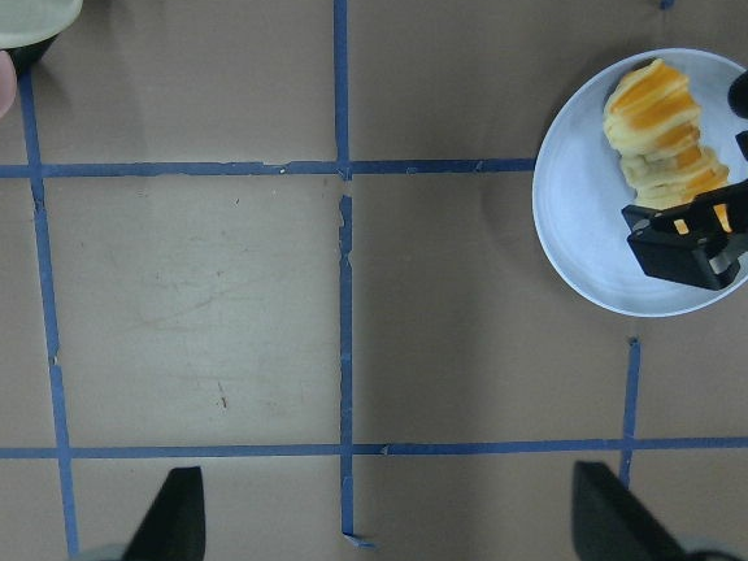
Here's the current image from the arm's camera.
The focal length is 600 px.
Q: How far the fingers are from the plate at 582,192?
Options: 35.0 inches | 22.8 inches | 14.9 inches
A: 14.9 inches
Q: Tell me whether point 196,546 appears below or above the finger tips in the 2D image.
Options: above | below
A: below
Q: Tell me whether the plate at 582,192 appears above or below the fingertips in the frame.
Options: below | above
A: above
